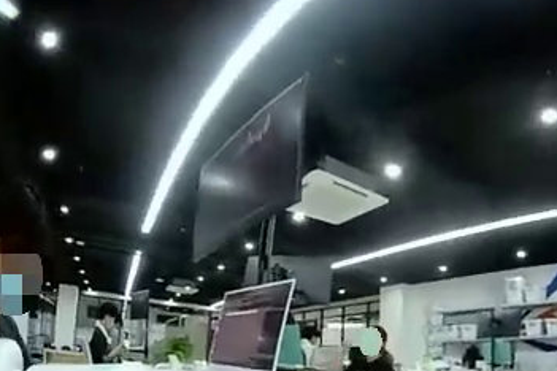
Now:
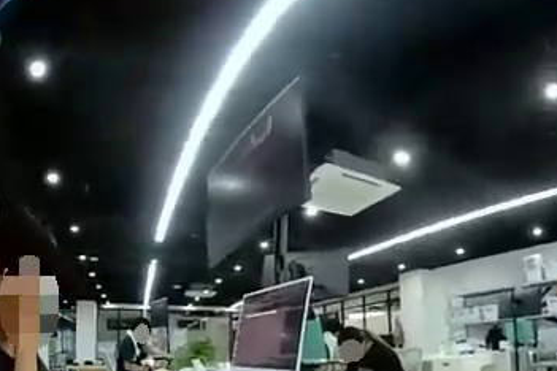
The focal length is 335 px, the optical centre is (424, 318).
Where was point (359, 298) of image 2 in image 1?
[339, 308]
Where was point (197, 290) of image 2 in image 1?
[179, 286]
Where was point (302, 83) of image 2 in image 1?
[304, 85]
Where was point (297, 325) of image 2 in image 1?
[276, 328]
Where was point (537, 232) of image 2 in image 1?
[520, 254]
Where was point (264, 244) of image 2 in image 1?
[249, 246]
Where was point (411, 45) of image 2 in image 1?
[414, 59]
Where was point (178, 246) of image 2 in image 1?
[164, 239]
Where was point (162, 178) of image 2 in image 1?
[156, 167]
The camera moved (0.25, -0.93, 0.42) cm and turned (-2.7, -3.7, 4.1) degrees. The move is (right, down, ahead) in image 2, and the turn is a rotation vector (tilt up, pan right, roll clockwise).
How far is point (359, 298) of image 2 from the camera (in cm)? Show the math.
In image 1: (339, 308)
Lens distortion: small
Without the rotation = (339, 308) rotated by (2.7, 3.7, -4.1) degrees = (360, 298)
Disparity in x = 360 − 359 = 1 px, too small to triangulate
Estimated depth ≈ 614.4 cm
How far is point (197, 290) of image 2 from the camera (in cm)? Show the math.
In image 1: (179, 286)
Lens distortion: too large to triangulate
Estimated depth ≈ 540.4 cm
